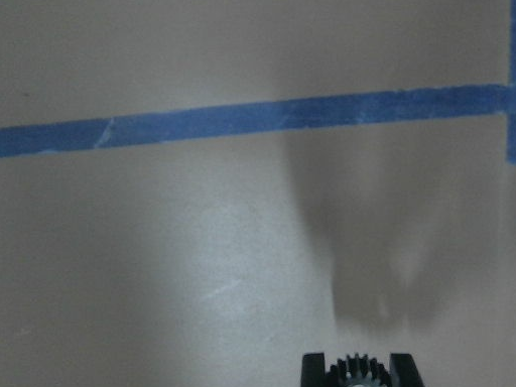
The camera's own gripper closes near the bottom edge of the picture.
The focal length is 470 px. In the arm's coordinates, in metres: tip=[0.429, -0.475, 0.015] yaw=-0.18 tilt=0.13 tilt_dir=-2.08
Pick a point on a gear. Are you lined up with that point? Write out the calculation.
Gear: at (359, 383)
Where the gripper would land: (357, 383)
Error right in the picture ≈ 0.000 m
Error up in the picture ≈ 0.005 m
Picture right, in the arm's axes = (cos(yaw), sin(yaw)) = (cos(-0.18), sin(-0.18)) = (0.984, -0.179)
Picture up, in the arm's axes = (-sin(yaw), cos(yaw)) = (0.179, 0.984)
Move = error right × picture right + error up × picture up = 0.000 × (0.984, -0.179) + 0.005 × (0.179, 0.984) = (0.001, 0.005) m
New position = tip + move = (0.429, -0.475) + (0.001, 0.005) = (0.430, -0.470) m
Length of the move = √(0.001² + 0.005²) = 0.005 m
Lined up (within 0.02 m)? 0.005 < 0.02, so yes
